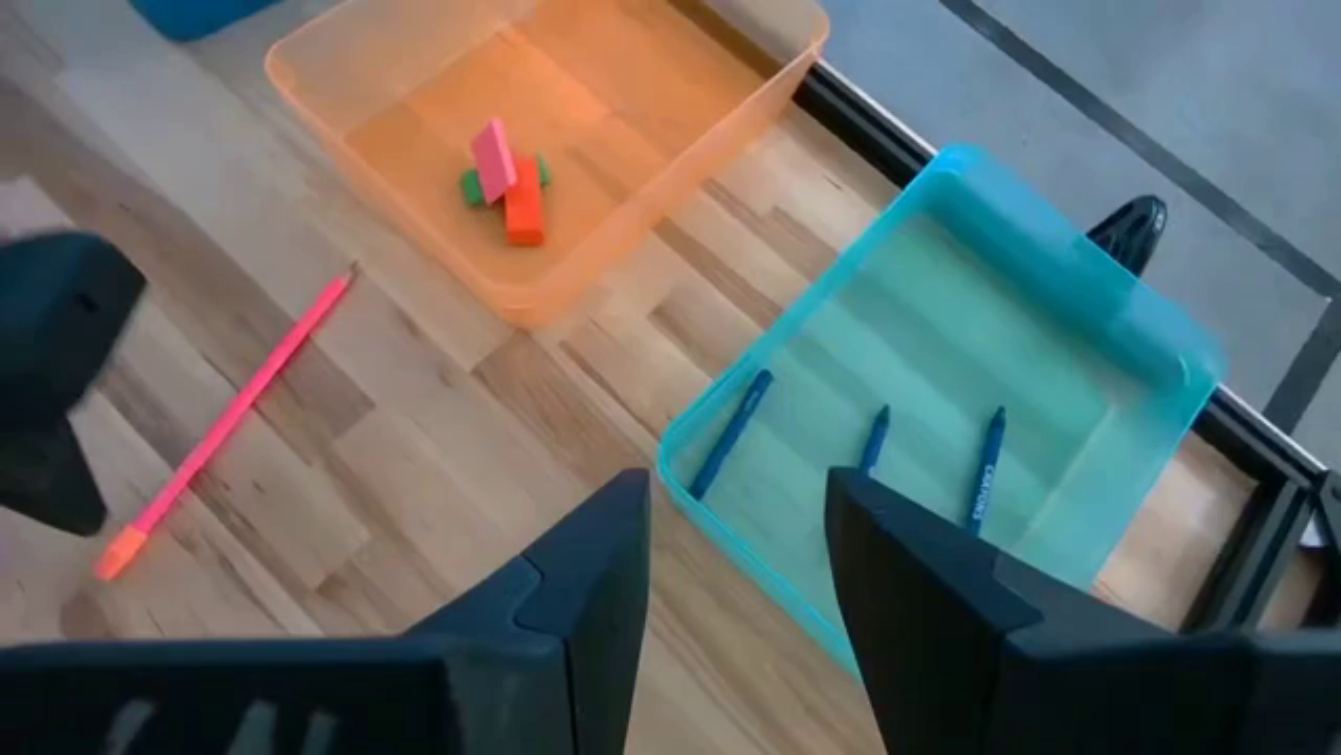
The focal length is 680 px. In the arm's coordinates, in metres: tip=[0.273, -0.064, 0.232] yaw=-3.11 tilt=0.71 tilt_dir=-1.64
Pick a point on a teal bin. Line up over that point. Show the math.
Teal bin: pixel (985, 399)
Where the gripper would land: (661, 581)
Gap right in the picture ~ 0.191 m
Gap up in the picture ~ 0.105 m
Picture right, in the arm's axes = (cos(yaw), sin(yaw)) = (cos(-3.11), sin(-3.11)) = (-1.000, -0.032)
Picture up, in the arm's axes = (-sin(yaw), cos(yaw)) = (0.032, -1.000)
Move = gap right * picture right + gap up * picture up = 0.191 * (-1.000, -0.032) + 0.105 * (0.032, -1.000) = (-0.188, -0.111) m
New position = tip + move = (0.273, -0.064) + (-0.188, -0.111) = (0.085, -0.175) m
Length of the move = sqrt((-0.188)**2 + (-0.111)**2) = 0.218 m
Already lined up (within 0.02 m)? 0.218 >= 0.02, so no
